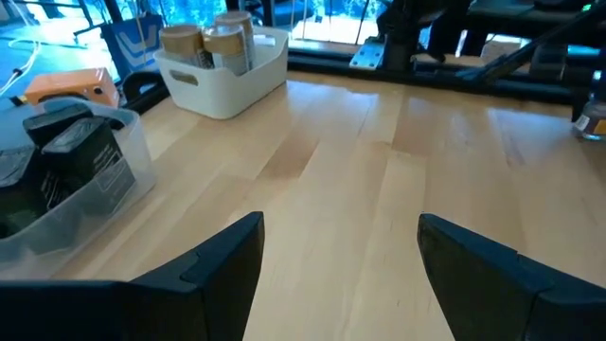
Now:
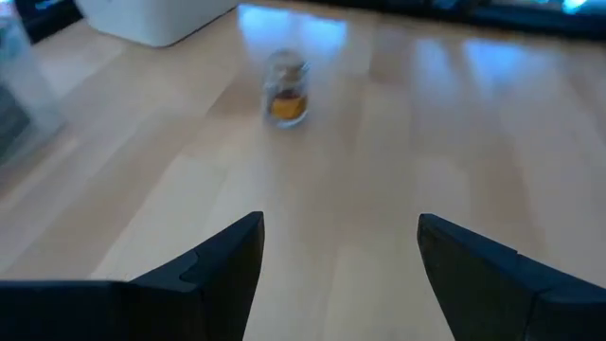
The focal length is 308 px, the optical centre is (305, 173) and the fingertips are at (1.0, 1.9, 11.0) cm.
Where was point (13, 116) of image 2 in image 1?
[124, 179]
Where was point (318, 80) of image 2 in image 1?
[350, 146]
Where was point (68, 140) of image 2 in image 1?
[158, 196]
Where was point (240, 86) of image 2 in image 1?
[286, 151]
